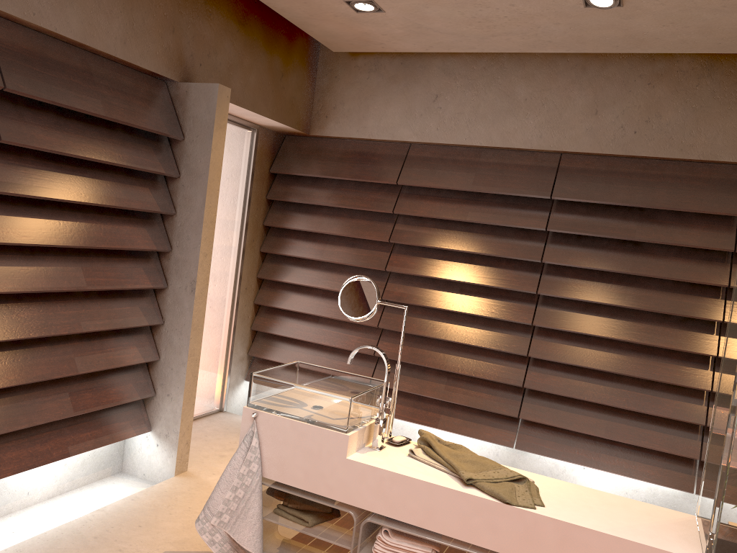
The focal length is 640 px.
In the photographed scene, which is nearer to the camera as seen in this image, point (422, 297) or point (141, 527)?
point (141, 527)

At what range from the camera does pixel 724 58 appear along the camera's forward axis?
3456 millimetres

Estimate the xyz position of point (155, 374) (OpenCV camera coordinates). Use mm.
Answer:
(-1107, 508, 3323)

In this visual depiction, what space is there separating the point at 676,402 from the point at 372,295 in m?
2.09

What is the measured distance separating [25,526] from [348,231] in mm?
2475

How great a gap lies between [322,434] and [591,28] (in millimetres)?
2361

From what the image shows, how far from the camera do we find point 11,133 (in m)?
2.40

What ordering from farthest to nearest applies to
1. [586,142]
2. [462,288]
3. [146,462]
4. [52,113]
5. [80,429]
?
1. [462,288]
2. [586,142]
3. [146,462]
4. [80,429]
5. [52,113]

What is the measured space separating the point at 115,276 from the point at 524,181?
7.77 ft

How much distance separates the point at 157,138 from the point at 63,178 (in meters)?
0.63

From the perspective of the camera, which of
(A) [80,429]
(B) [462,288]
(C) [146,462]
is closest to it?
(A) [80,429]

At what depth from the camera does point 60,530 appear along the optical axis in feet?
8.54

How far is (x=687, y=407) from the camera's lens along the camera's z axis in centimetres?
350

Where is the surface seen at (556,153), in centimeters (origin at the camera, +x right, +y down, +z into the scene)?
(115, -75, 389)

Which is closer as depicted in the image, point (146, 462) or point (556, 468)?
point (146, 462)

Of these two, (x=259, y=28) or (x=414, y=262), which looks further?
(x=414, y=262)

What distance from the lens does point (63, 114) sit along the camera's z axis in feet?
8.80

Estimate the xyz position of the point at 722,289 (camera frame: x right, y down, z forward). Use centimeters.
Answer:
(193, 7, 348)

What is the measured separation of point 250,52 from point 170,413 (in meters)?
2.10

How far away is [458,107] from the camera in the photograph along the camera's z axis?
4.05 metres

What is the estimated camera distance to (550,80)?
382cm

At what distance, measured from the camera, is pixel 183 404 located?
10.7ft

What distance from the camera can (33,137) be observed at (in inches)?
97.9
